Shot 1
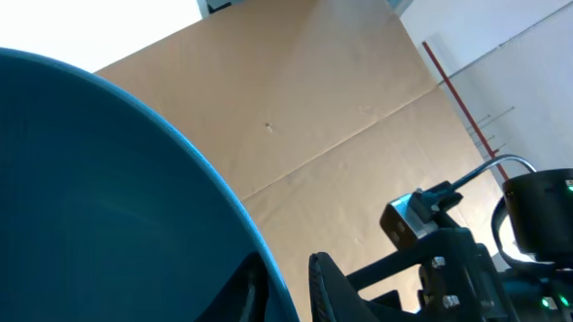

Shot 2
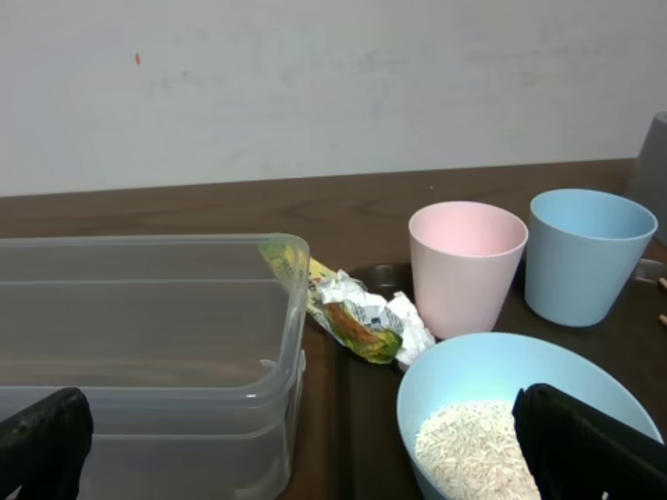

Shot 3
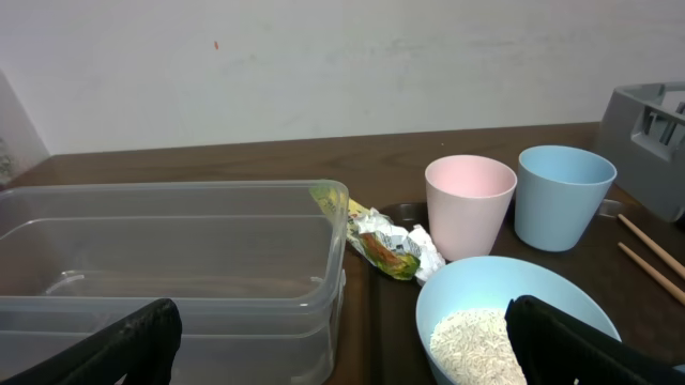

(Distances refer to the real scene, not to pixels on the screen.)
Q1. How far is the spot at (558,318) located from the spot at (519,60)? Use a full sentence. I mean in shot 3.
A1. The direct distance between the spot at (558,318) and the spot at (519,60) works out to 57.2 cm.

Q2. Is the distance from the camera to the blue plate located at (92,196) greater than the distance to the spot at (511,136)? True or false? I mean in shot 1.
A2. False.

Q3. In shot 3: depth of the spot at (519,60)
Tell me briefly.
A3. The scene depth at the spot at (519,60) is 54.4 cm.

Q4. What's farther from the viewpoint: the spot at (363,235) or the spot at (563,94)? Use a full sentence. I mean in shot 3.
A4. Depth comparison of the spot at (363,235) and the spot at (563,94): the farther is the spot at (563,94).

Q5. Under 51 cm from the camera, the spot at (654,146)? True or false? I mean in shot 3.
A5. True.

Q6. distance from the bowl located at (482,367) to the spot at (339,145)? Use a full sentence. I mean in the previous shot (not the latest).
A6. The distance from the bowl located at (482,367) to the spot at (339,145) is 38.9 cm.

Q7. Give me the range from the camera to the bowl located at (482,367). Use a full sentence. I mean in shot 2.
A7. The scene depth at the bowl located at (482,367) is 27.2 cm.

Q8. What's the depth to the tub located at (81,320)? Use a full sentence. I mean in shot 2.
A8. The camera is separated from the tub located at (81,320) by 32.4 cm.

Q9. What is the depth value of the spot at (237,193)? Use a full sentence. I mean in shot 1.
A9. The distance between the lens and the spot at (237,193) is 69.3 cm.

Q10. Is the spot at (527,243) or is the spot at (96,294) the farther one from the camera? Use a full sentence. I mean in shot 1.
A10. Comparing the spot at (96,294) and the spot at (527,243), the more distant object is the spot at (527,243).

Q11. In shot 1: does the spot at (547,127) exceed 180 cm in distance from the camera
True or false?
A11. True.

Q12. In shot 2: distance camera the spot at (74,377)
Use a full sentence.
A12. The estimated depth of the spot at (74,377) from the camera is 31.6 cm.

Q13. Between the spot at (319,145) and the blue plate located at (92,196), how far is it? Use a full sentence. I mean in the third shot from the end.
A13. The straight-line distance between the blue plate located at (92,196) and the spot at (319,145) is 59.6 cm.

